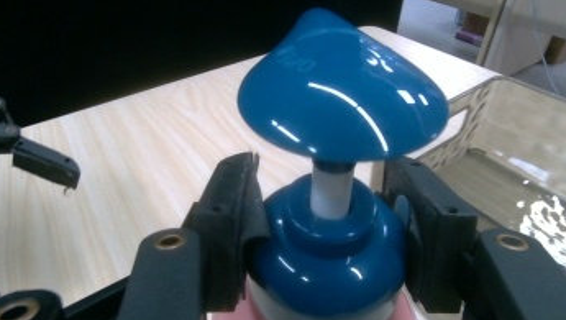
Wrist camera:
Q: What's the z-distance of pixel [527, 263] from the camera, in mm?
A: 61
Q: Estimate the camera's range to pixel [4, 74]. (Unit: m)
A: 0.720
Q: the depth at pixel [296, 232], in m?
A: 0.077
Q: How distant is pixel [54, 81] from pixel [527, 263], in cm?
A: 93.2
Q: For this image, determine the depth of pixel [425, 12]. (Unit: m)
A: 2.453
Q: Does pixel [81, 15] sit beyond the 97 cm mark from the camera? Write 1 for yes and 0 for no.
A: 0
